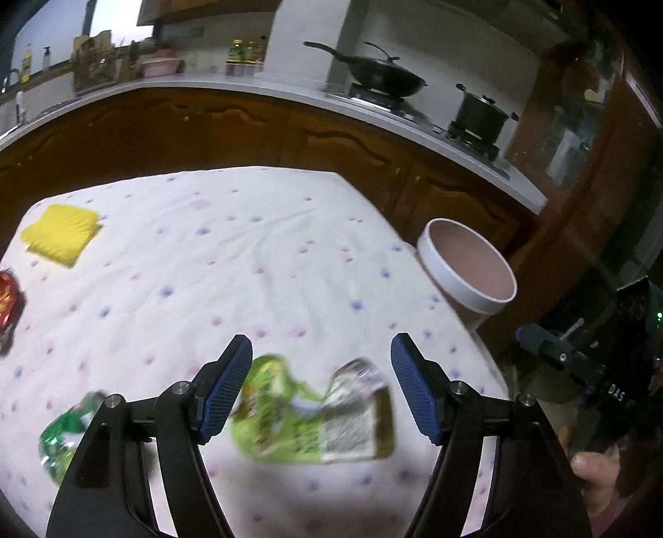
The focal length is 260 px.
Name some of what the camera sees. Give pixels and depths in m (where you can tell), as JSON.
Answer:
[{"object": "crumpled green wrapper", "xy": [315, 418], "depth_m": 0.163}, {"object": "smaller green packet", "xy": [68, 435]}, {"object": "white bin", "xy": [466, 271], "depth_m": 0.478}, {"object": "red packet", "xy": [8, 302]}, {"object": "yellow sponge", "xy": [60, 234]}, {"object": "counter", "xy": [232, 257], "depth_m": 0.279}]

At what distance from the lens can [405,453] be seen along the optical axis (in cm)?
16.6

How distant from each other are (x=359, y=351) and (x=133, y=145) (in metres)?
1.452

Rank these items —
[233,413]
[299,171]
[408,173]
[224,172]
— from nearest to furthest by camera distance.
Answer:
[233,413], [224,172], [299,171], [408,173]

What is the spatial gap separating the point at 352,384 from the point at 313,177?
0.385 m

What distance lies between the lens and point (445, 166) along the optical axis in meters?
0.686

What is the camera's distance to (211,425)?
2.55 inches

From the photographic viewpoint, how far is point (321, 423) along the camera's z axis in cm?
16.5

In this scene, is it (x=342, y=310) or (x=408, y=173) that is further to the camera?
(x=408, y=173)

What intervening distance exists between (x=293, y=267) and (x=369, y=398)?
171mm

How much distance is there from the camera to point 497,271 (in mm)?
412

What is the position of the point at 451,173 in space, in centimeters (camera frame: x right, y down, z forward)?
(42.1, -31.3, 69.3)

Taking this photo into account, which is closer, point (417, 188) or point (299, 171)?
point (299, 171)

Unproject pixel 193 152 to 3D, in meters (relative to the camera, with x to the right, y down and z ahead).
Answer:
(-0.568, -0.543, 0.968)

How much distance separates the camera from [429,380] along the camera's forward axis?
7.8 centimetres

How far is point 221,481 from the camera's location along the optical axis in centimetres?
12.6

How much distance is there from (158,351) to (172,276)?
0.088 m

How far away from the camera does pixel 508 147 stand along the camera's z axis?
3.017ft
